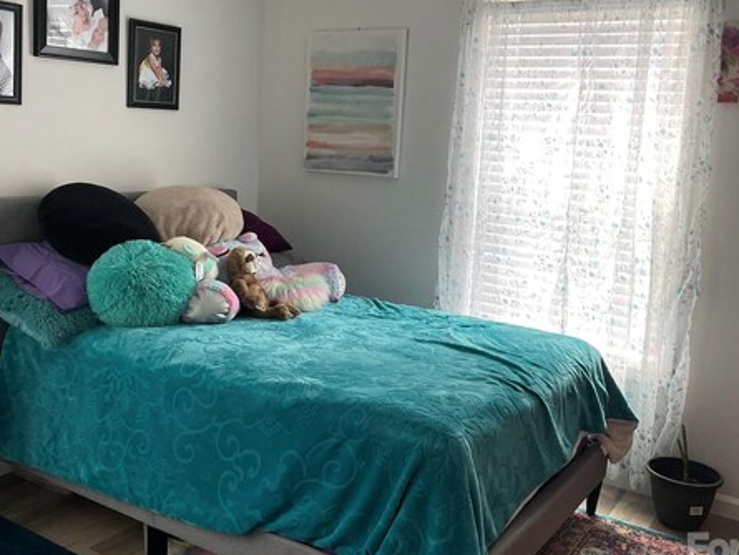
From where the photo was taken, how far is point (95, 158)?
3.53m

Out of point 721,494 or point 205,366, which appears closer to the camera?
point 205,366

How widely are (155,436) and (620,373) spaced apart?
2.05 metres

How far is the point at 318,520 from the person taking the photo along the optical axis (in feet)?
7.38

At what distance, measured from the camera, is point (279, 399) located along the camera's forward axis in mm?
2344

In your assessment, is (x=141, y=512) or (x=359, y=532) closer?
(x=359, y=532)

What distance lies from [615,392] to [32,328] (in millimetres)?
2215

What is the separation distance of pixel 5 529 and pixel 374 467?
5.15ft

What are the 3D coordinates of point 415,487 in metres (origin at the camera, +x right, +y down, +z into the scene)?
(0.12, 0.54, 2.09)

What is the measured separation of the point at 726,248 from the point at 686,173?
0.35 m

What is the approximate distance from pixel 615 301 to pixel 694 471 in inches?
29.9

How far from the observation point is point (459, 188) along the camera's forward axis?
3816 mm

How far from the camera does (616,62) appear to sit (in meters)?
3.43

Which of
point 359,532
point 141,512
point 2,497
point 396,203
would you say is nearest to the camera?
point 359,532

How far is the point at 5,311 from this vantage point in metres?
2.88

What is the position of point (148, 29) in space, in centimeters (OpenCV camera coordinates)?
(-104, -117, 366)

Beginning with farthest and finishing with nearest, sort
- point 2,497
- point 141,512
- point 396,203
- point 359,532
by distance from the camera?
1. point 396,203
2. point 2,497
3. point 141,512
4. point 359,532

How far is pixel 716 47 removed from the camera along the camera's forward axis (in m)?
3.23

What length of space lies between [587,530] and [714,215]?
1372mm

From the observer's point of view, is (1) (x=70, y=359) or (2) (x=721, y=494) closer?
(1) (x=70, y=359)

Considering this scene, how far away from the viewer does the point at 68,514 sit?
3.03 metres

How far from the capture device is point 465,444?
2.14 m

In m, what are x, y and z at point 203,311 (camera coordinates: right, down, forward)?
(-0.63, 0.13, 2.98)
